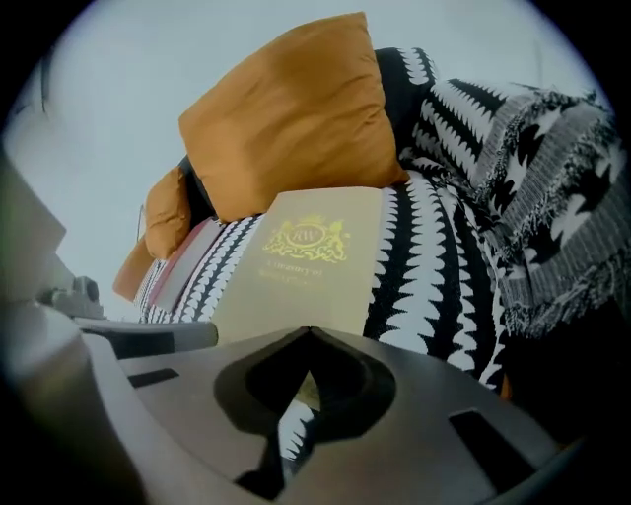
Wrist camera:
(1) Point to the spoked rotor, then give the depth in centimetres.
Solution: I can't see the spoked rotor here.
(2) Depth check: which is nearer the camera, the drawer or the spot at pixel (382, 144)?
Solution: No drawer in view, so I can't say.
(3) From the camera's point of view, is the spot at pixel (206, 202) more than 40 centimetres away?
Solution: Yes.
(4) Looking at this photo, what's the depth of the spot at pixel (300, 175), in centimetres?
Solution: 24.0 centimetres.
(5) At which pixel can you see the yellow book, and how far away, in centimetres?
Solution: (307, 261), 14.1 centimetres
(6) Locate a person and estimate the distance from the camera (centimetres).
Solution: The camera can't see the person from here.
